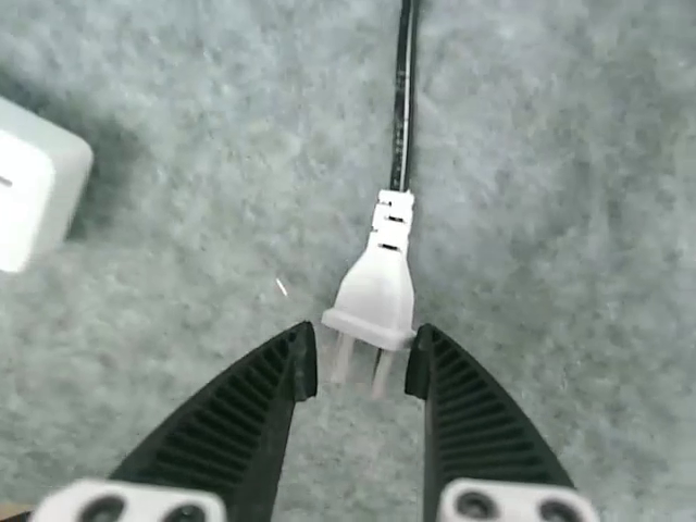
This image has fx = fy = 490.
The loose white two-prong plug near (376, 293) sits 129 mm from the camera.
From where the picture was taken, the spot at (574, 96) is about 125 mm away.
Seen from the camera, the spot at (88, 181) lies at a depth of 120 mm.
The depth of the spot at (171, 166) is 121 mm.
The distance of the spot at (340, 110) from the loose white two-prong plug near (376, 293) is about 47 mm.
The direct distance between the spot at (88, 181) and the spot at (672, 350) works out to 174 mm.
The straight-line distance between the spot at (270, 434) and the spot at (574, 96) is 109 mm.
Measured in 3D, the distance from the spot at (171, 166) to the spot at (452, 86) is 72 mm.
